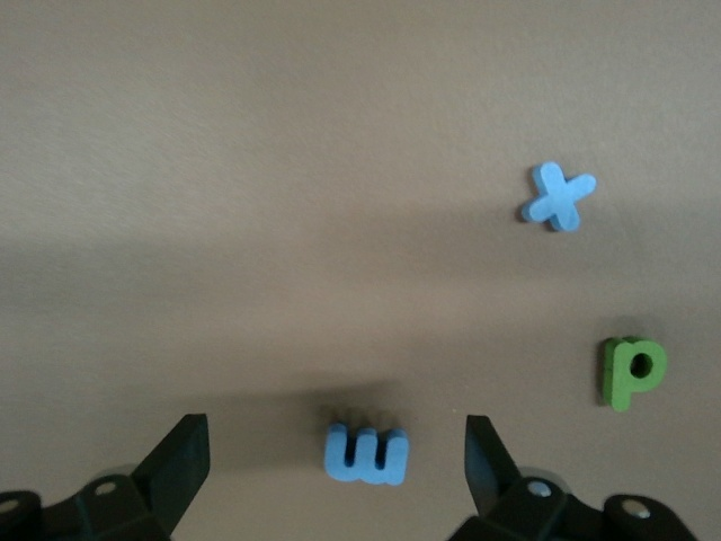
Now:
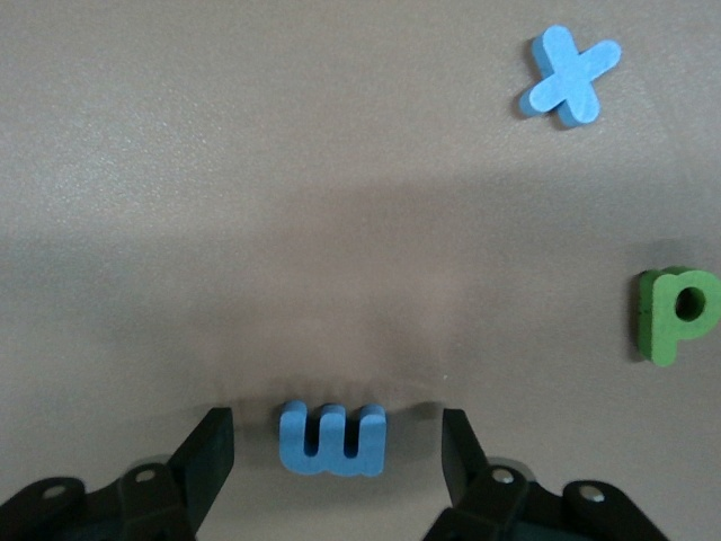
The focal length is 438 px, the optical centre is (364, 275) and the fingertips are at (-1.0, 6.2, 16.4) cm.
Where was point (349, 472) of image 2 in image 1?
[377, 481]
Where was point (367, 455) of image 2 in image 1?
[392, 468]
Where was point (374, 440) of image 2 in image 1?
[398, 456]
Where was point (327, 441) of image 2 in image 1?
[362, 456]
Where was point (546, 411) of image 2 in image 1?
[531, 441]
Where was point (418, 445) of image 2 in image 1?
[430, 463]
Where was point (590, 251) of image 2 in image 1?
[569, 321]
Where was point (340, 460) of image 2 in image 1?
[371, 471]
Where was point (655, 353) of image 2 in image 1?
[614, 401]
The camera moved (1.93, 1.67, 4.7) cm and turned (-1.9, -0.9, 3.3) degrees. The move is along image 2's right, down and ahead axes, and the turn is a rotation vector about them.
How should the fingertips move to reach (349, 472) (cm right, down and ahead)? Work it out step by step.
Same point in image 1: (377, 481)
Lens distortion: small
Corrected for the turn = (377, 481) rotated by (1.9, 0.9, -3.3) degrees = (395, 462)
Disparity in x = 395 − 349 = 46 px
Pixels from centre = 395 − 364 = 31 px
Depth = (focal length × move right − pixels from centre × move ahead) / disparity = (438 × 1.93 − 31 × 4.7) / 46 = (845.34 − 145.7) / 46 = 699.64 / 46 = 15.2 cm
Right of the camera = (x − centre x) × depth / focal length = (349 − 364) × 15.2 / 438 = -0.5 cm
Down from the camera = (y − centre y) × depth / focal length = (472 − 275) × 15.2 / 438 = 6.8 cm
Offset = (right, down, depth) − fingertips = (-0.5, 6.8, 15.2) − (-1.0, 6.2, 16.4) = (0.5, 0.6, -1.2) cm
Between the fingers? yes
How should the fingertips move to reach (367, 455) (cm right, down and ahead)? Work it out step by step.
Same point in image 1: (392, 468)
Lens distortion: small
Corrected for the turn = (392, 468) rotated by (1.9, 0.9, -3.3) degrees = (409, 449)
Disparity in x = 409 − 367 = 42 px
Pixels from centre = 409 − 364 = 45 px
Depth = (focal length × move right − pixels from centre × move ahead) / disparity = (438 × 1.93 − 45 × 4.7) / 42 = (845.34 − 211.5) / 42 = 633.84 / 42 = 15.1 cm
Right of the camera = (x − centre x) × depth / focal length = (367 − 364) × 15.1 / 438 = 0.1 cm
Down from the camera = (y − centre y) × depth / focal length = (455 − 275) × 15.1 / 438 = 6.2 cm
Offset = (right, down, depth) − fingertips = (0.1, 6.2, 15.1) − (-1.0, 6.2, 16.4) = (1.1, 0.0, -1.3) cm
Between the fingers? yes
